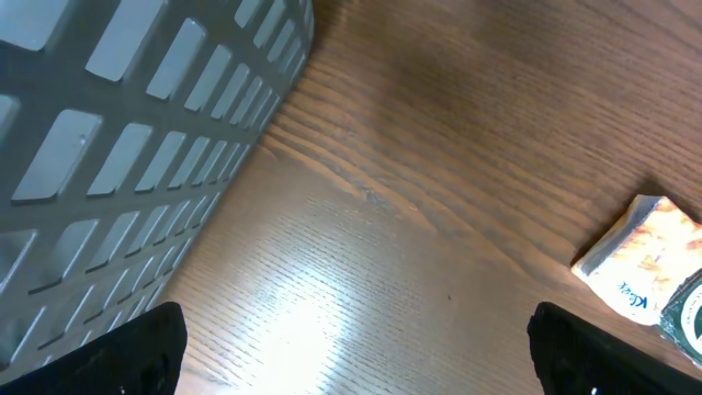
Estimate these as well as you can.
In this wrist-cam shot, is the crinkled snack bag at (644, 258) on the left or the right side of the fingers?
right

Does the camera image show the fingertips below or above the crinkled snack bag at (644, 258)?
below

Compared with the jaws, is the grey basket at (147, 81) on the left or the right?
left

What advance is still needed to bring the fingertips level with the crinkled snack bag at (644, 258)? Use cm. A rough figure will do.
12

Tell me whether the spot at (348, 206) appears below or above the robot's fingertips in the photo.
above

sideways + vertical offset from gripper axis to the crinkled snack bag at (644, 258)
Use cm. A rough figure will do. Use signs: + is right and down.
[19, 7]

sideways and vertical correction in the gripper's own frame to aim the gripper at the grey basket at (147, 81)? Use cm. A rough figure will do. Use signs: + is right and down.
[-7, -6]

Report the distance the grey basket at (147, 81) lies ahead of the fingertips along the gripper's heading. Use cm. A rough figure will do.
5

